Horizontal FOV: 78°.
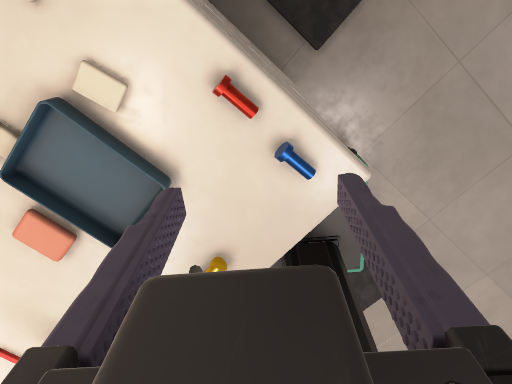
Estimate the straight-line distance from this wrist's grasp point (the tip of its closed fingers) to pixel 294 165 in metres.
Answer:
0.210

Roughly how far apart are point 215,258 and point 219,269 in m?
0.018

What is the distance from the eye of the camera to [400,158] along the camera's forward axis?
1266 millimetres

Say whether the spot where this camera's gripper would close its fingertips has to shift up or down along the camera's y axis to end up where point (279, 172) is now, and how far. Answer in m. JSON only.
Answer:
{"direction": "up", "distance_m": 0.026}

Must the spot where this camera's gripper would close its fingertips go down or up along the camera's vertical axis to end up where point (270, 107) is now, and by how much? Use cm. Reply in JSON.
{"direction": "up", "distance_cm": 9.7}

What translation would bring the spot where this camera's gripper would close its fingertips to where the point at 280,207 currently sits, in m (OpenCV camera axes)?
(0.030, 0.019, 0.247)

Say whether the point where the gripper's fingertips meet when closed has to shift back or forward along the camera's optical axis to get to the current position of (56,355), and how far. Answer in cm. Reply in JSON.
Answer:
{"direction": "back", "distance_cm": 9.5}

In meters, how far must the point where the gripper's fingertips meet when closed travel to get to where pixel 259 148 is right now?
0.220

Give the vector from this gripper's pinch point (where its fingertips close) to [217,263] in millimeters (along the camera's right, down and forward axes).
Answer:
(-55, 96, 268)

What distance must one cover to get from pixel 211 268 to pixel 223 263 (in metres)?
0.020

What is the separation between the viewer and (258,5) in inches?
41.18

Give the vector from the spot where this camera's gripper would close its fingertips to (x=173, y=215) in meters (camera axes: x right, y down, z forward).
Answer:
(-0.041, 0.010, -0.018)

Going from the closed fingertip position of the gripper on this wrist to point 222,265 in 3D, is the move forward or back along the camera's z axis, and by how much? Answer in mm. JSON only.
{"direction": "forward", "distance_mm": 272}

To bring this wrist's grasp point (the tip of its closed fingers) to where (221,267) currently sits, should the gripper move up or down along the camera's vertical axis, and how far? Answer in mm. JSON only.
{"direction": "down", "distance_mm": 102}

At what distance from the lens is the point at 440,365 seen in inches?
2.18

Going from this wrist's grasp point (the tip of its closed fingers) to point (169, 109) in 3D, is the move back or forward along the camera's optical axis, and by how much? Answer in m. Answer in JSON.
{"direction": "forward", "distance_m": 0.194}

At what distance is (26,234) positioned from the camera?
421 millimetres

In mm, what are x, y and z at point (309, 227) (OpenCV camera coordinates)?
(72, 48, 428)

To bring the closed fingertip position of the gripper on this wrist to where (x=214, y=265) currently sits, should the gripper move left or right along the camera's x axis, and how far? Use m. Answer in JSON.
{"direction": "left", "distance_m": 0.058}

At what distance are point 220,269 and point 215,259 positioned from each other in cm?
1.6
